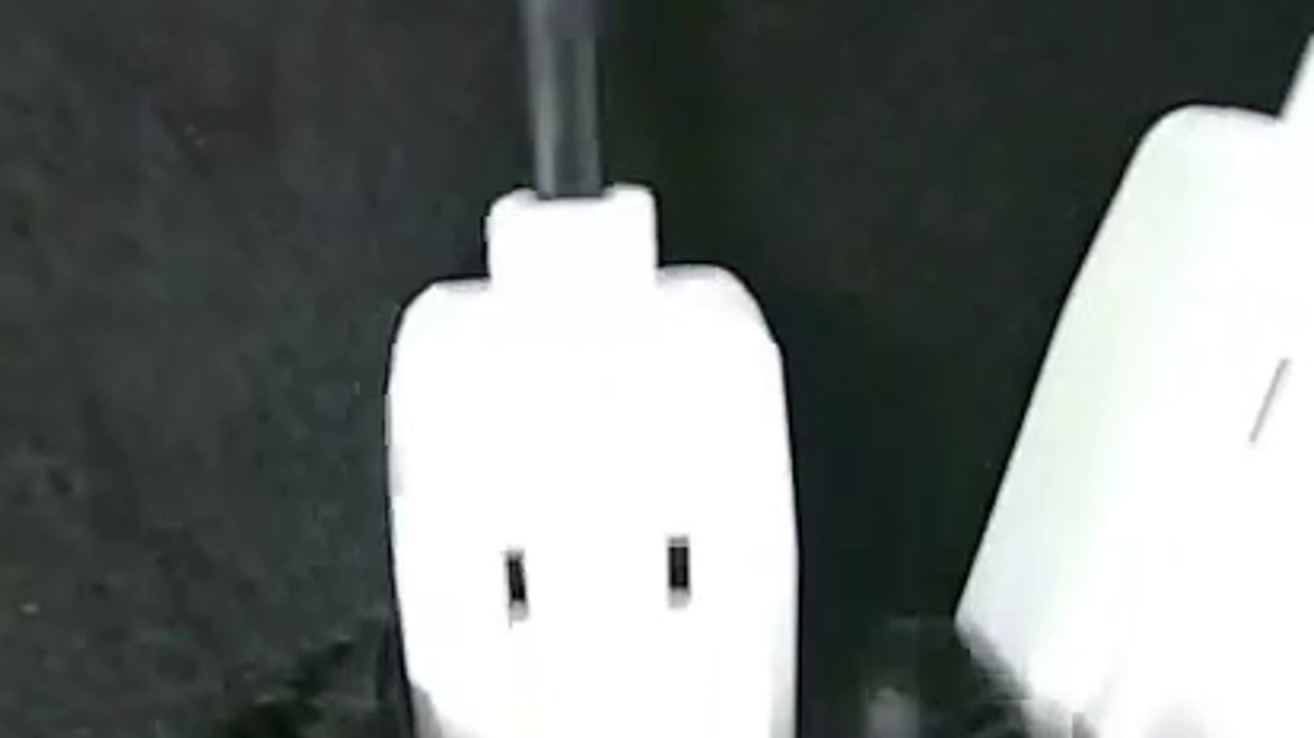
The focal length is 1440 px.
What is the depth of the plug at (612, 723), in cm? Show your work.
Actual span ≈ 3.1 cm
Endpoints: (418, 733), (790, 714)
Span in the image = √((790 − 418)² + (733 − 714)²) = 372 px
Distance from the camera = focal length × actual span ÷ span in the image = 1440 × 3.1 ÷ 372 = 12.0 cm
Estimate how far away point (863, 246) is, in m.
0.13
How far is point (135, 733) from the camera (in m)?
0.13
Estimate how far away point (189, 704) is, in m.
0.13
